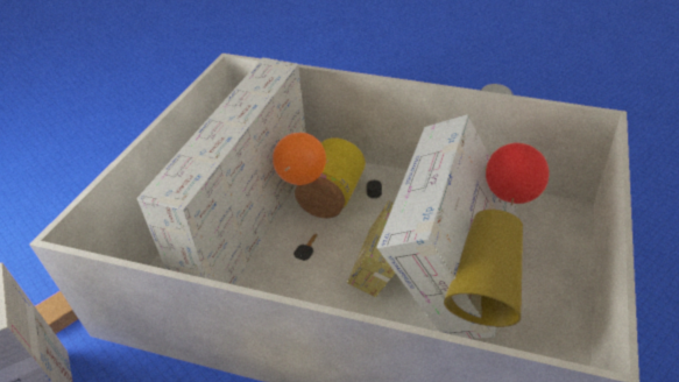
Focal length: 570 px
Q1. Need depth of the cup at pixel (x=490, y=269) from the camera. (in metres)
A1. Approximately 0.578m.

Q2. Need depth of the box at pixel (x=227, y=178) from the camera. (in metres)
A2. Approximately 0.693m.

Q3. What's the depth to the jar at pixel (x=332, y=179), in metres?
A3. Approximately 0.807m.

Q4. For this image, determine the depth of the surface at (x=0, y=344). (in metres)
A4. Approximately 0.569m.

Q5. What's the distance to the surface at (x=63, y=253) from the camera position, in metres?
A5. Approximately 0.618m.

